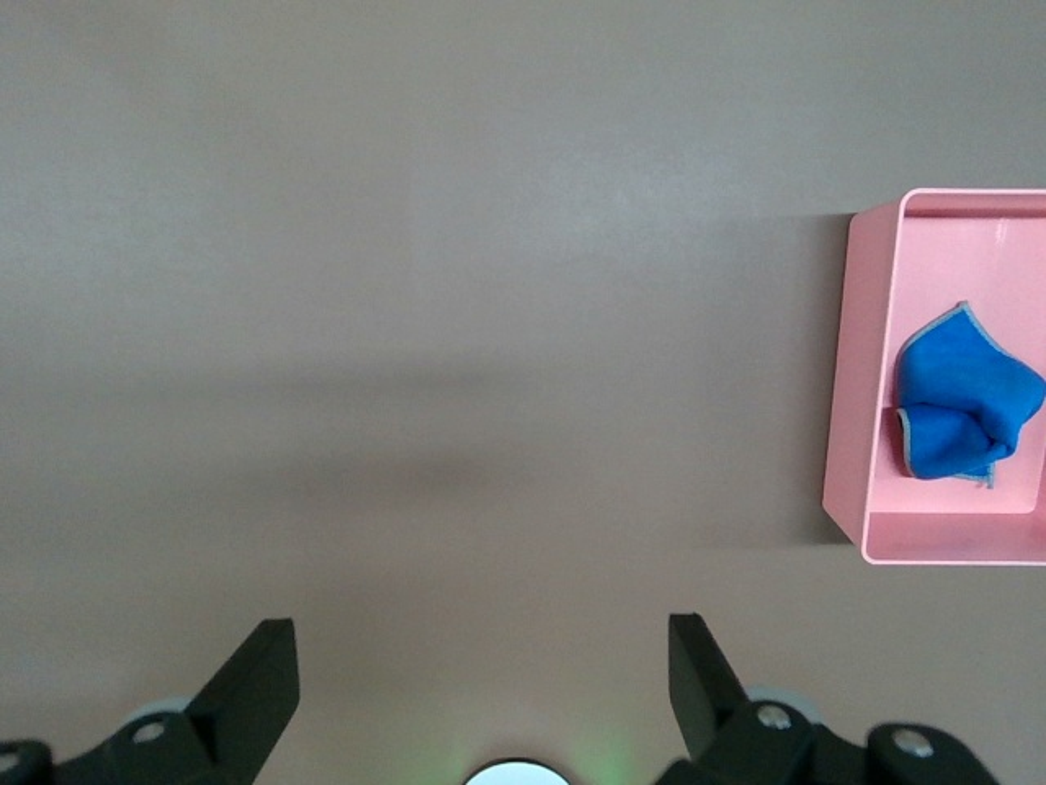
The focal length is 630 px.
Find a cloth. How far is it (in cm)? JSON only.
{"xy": [971, 396], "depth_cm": 55.9}
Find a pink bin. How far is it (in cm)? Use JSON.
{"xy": [935, 249], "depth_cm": 60.5}
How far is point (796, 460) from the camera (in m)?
0.65
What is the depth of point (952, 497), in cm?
65.3
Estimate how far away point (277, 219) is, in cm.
60.8
